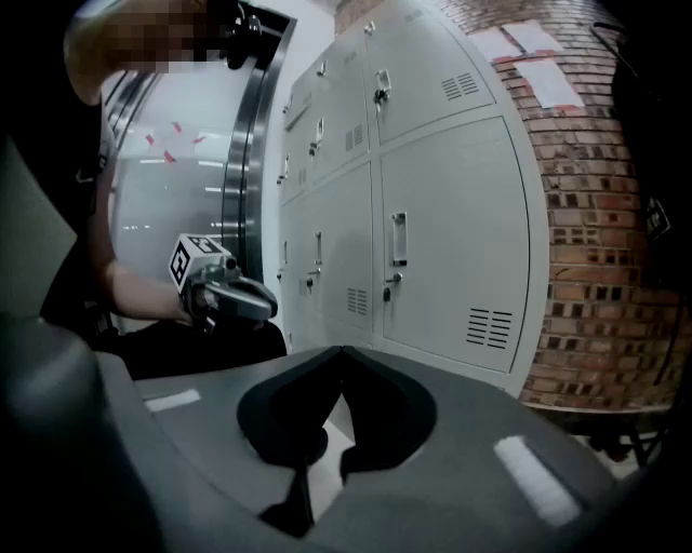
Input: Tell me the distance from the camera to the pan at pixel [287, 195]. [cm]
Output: This image doesn't seem to have a pan in it.
